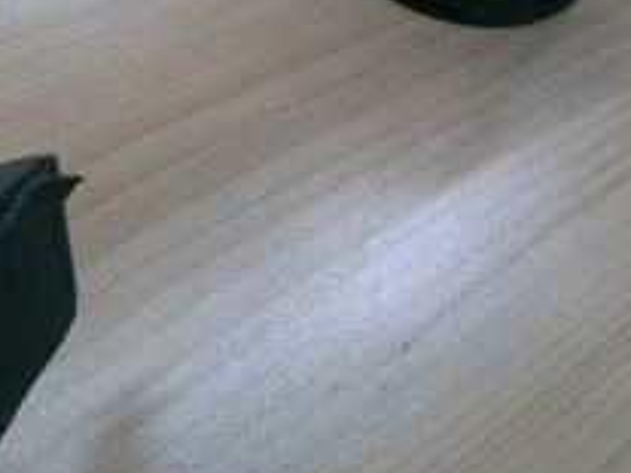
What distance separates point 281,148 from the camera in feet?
0.526

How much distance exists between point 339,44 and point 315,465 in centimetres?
11.1

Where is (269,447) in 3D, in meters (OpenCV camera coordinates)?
(-0.008, 0.039, 0.125)

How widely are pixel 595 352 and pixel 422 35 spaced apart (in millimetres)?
98

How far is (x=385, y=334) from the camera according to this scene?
5.44 inches

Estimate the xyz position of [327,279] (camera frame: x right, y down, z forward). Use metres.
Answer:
(0.003, 0.009, 0.144)

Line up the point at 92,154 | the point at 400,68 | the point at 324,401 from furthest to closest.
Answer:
1. the point at 400,68
2. the point at 92,154
3. the point at 324,401

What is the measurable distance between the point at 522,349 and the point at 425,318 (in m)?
0.021

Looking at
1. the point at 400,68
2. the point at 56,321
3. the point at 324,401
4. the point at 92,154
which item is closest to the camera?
the point at 56,321

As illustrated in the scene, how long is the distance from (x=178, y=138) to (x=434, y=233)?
65mm

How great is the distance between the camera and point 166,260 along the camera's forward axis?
0.466ft

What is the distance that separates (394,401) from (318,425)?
16 millimetres

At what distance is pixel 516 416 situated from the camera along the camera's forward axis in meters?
0.132

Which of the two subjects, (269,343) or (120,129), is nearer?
(269,343)

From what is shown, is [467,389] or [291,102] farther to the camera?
[291,102]

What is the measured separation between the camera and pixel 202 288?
0.458 ft

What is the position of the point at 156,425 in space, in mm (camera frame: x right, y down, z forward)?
(-29, 35, 125)

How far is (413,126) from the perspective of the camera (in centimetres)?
16.8

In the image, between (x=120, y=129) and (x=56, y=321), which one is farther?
(x=120, y=129)

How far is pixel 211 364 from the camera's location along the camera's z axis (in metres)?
0.132

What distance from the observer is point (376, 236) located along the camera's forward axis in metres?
0.150

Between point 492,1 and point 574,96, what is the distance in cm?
3.5

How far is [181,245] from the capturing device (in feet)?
0.473
